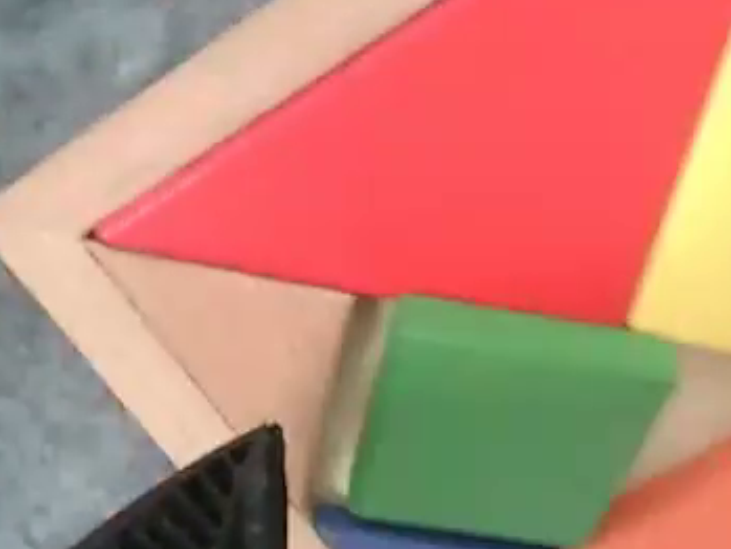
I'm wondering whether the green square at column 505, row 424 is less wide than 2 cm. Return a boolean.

false

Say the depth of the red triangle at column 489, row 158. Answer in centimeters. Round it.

Roughly 12 cm from the viewpoint.

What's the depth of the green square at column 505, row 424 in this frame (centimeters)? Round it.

The depth is 13 cm.

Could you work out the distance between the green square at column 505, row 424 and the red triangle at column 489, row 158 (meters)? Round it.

Roughly 0.04 m.

